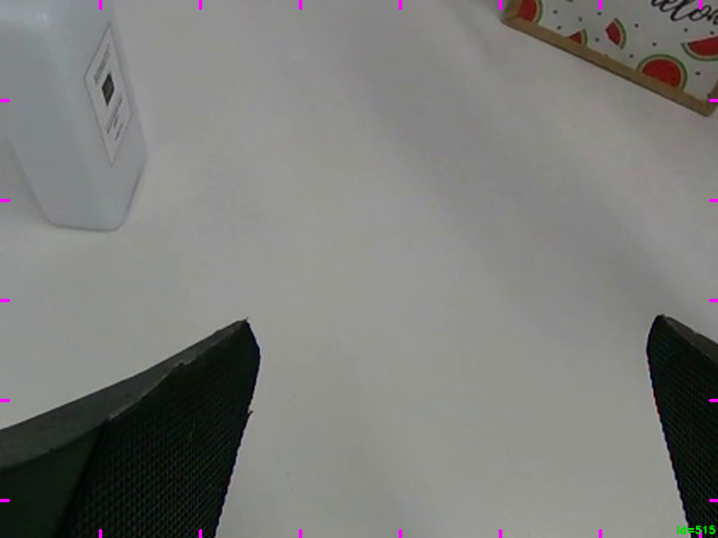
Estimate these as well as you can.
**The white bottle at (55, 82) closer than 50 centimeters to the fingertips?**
yes

